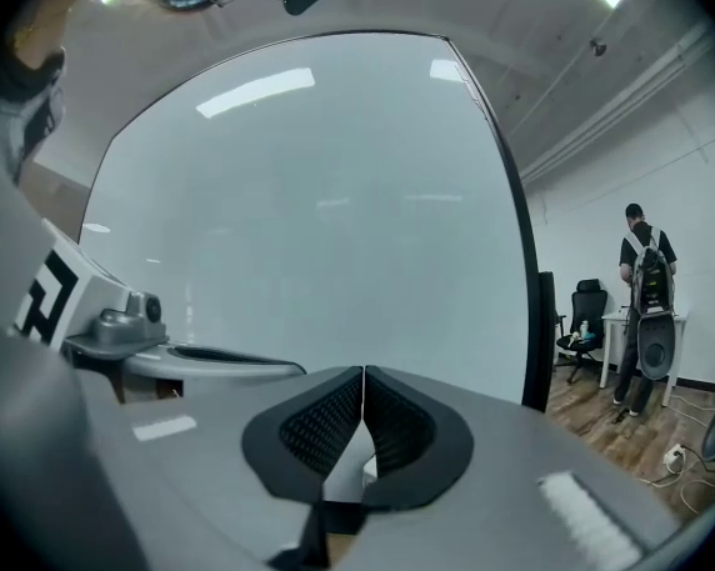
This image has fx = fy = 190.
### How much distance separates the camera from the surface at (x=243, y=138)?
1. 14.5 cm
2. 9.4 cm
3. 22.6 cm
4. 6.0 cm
3. 22.6 cm

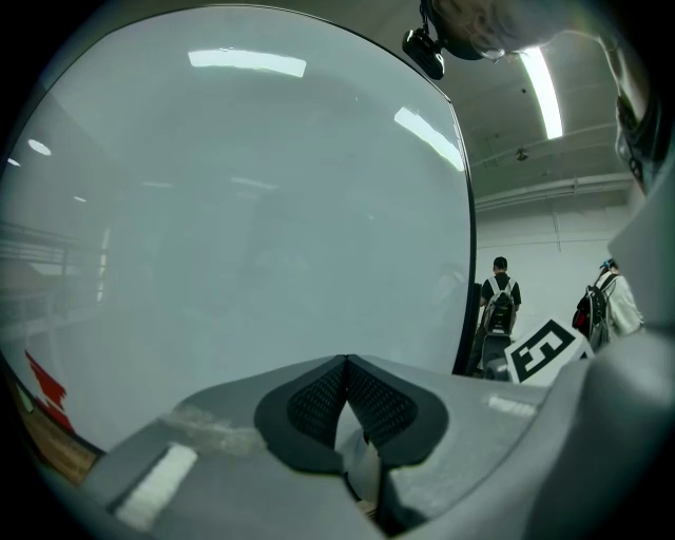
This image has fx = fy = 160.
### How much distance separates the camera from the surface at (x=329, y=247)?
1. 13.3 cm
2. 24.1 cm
1. 13.3 cm

